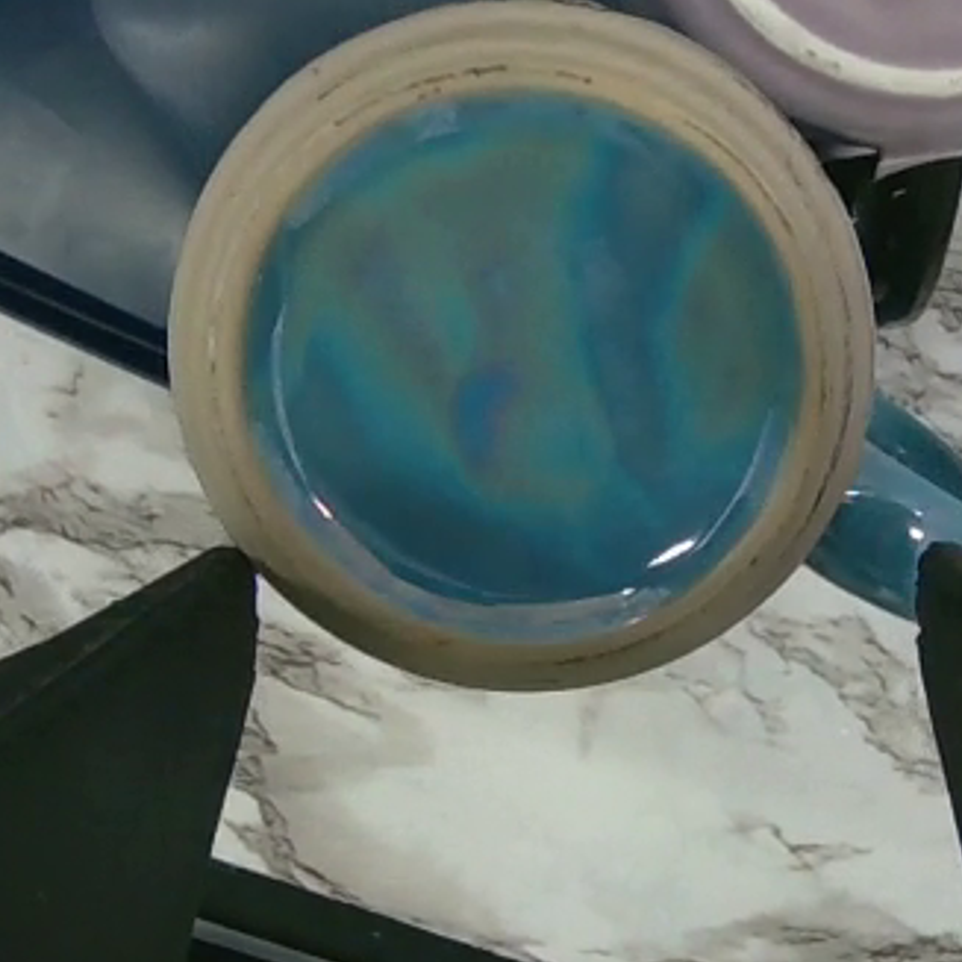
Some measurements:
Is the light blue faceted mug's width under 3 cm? no
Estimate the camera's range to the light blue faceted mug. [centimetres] It's 13.3 cm away.
